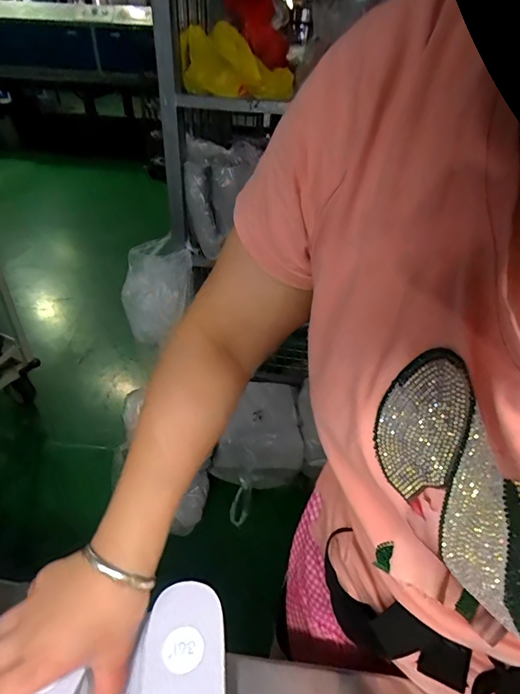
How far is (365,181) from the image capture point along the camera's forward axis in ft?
0.68

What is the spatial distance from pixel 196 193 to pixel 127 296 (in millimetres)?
335

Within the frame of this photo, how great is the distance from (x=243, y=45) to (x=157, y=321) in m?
0.68

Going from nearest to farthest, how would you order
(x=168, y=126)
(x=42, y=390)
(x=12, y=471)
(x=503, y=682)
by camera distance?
1. (x=503, y=682)
2. (x=168, y=126)
3. (x=12, y=471)
4. (x=42, y=390)

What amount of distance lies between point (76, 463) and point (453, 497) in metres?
1.43

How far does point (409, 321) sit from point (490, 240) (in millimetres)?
47

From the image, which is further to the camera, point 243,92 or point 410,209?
point 243,92

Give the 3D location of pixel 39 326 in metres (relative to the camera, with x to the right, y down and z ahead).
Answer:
(-1.017, -0.095, 2.004)

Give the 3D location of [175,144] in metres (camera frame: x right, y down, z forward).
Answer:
(-0.199, -0.474, 1.018)

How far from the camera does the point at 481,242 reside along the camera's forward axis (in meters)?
0.17

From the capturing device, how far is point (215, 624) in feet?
1.00

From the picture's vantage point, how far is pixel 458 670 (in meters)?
0.30

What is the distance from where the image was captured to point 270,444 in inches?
48.48

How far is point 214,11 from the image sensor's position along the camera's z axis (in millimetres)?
1114

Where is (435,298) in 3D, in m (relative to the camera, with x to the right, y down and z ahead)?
(0.077, -0.021, 0.189)

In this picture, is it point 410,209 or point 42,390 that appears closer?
point 410,209

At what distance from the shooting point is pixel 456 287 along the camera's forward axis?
0.18 m

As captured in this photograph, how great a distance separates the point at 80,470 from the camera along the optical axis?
1.41 metres

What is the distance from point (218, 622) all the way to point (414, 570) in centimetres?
14.3

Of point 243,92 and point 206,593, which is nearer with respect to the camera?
point 206,593

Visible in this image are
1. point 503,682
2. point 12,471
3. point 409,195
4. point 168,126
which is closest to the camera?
point 409,195

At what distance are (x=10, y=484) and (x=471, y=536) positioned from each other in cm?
148.8

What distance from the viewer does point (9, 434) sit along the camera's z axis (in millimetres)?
1448
